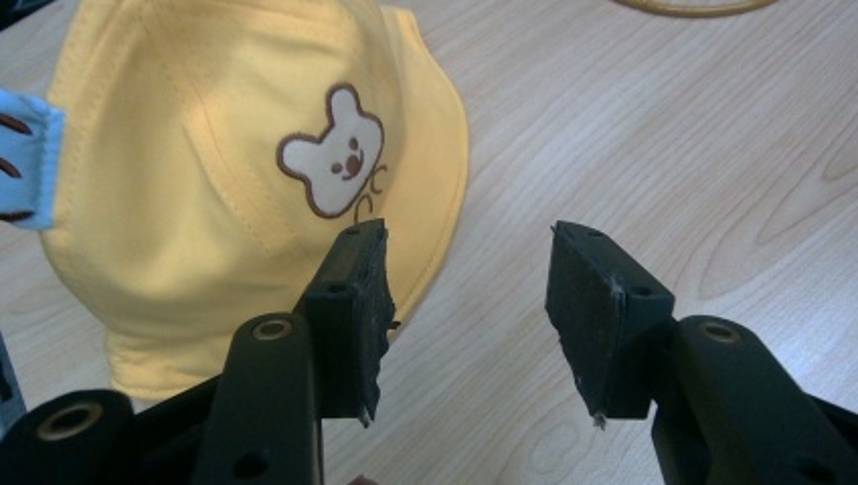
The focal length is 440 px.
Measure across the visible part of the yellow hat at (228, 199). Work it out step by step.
Physical size: about 16.3 cm
Edges: (55, 199), (462, 199)
Apparent size = 462 - 55 = 407 px
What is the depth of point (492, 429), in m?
0.189
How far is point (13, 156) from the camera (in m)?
0.123
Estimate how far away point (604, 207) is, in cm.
22.2
